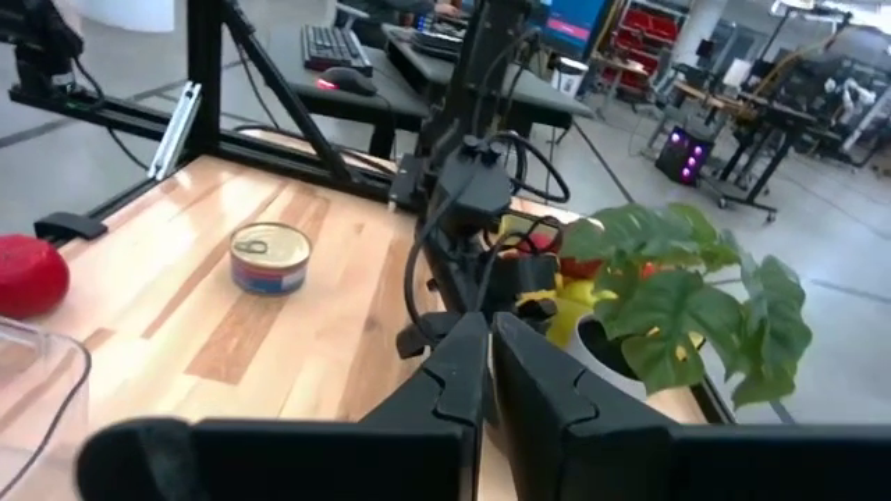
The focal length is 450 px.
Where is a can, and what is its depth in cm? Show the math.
Position in the image: (270, 249)
Opposite edges: (231, 258), (308, 258)
Size in pixels = 308 - 231 = 77 px
Real size ≈ 7.7 cm
Depth = focal length × real size / size in pixels = 450 × 7.7 / 77 = 45.0 cm
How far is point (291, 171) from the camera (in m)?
0.716
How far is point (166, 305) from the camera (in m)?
0.436
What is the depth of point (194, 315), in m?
0.435
